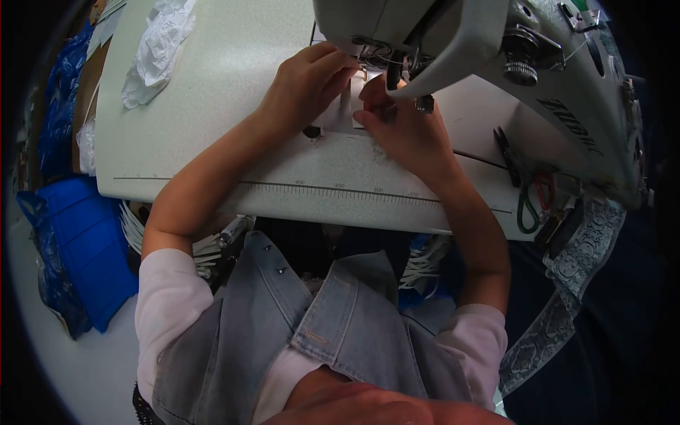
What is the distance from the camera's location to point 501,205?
28.1 centimetres

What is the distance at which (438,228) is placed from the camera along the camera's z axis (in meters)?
0.297

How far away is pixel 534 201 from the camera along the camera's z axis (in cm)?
27.1

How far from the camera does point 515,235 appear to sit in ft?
0.977

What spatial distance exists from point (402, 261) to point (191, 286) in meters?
0.429

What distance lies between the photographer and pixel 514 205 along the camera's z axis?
11.03 inches

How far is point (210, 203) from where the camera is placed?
22.0 cm

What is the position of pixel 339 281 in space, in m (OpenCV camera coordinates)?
(0.000, 0.088, 0.274)

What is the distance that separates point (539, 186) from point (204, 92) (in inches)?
21.67

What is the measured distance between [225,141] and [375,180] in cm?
18.6

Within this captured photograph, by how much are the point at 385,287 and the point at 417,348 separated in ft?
0.767

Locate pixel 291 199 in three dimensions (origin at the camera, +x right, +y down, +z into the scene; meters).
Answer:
(-0.062, -0.018, 0.278)

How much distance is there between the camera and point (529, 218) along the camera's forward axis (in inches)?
11.09

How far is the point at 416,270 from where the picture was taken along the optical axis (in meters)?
0.854

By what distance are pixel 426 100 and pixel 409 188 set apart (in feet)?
0.525

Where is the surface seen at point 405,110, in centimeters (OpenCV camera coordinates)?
(6.0, -9.4, 17.7)

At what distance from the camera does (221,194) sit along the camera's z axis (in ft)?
0.751
